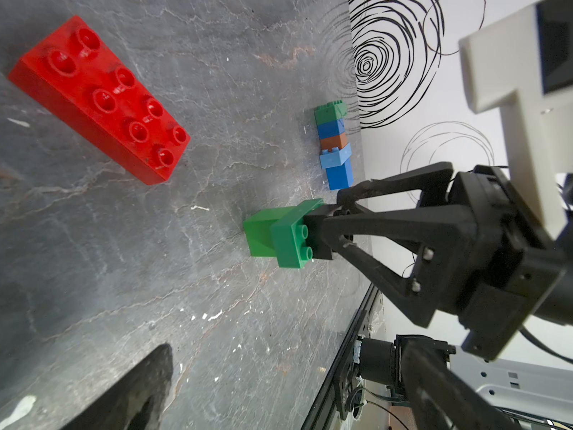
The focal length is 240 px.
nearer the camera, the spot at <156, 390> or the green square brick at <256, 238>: The spot at <156, 390>.
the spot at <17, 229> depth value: 4 in.
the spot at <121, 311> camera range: 5 in.
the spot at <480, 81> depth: 4 in.
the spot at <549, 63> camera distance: 4 in.
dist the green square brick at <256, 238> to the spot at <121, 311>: 4 in.
